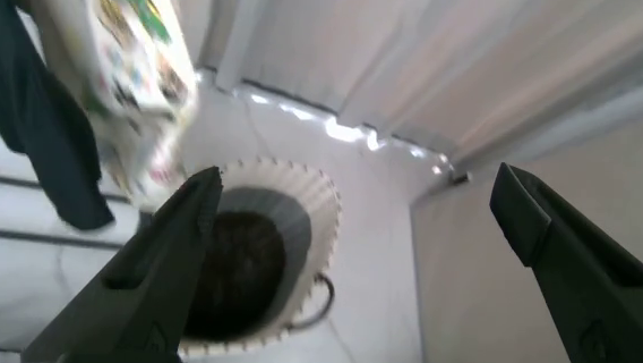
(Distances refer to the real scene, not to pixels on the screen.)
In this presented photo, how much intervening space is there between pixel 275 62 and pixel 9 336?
1108 millimetres

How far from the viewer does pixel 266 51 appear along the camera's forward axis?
4.298ft

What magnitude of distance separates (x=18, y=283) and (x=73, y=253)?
0.130 metres

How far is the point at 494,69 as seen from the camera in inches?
50.86

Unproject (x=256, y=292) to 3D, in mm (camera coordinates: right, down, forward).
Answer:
(-195, 332, 1098)

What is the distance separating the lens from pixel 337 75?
1381 millimetres

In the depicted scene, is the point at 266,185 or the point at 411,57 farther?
the point at 411,57

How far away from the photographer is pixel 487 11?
1.067 meters

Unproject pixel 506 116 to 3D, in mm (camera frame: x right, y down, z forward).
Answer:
(767, -269, 1490)

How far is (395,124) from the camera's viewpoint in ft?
5.038

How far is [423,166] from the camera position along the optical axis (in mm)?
1709

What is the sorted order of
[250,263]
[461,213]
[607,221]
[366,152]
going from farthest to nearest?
[366,152], [461,213], [250,263], [607,221]

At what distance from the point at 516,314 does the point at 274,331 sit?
0.765 metres

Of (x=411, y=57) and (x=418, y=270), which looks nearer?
(x=411, y=57)

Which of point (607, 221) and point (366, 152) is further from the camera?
point (366, 152)

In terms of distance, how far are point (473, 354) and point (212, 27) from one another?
4.451 feet

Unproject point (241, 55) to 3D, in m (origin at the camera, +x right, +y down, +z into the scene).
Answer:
(-0.263, -0.417, 1.215)

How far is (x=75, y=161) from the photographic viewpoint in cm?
39.1

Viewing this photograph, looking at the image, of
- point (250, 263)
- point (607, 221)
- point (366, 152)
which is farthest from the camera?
point (366, 152)

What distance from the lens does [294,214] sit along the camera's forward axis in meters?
1.060

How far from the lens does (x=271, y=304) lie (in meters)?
1.009

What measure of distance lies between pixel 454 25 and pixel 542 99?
20.78 inches

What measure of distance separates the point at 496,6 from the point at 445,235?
0.797 m
